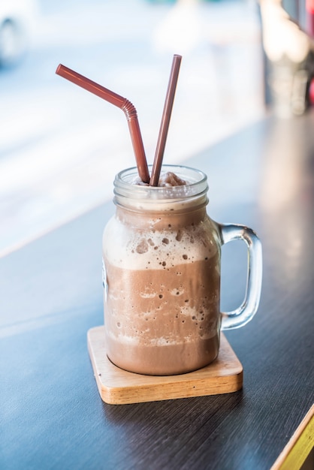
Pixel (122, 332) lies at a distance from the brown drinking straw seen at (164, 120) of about 14.7 cm.
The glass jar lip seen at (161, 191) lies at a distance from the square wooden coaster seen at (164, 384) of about 13.2 cm.
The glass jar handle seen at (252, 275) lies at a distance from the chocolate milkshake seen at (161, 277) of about 8.4 cm.
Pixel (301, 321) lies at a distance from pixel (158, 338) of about 17.0 cm.
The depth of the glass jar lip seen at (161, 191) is 68.1 cm.
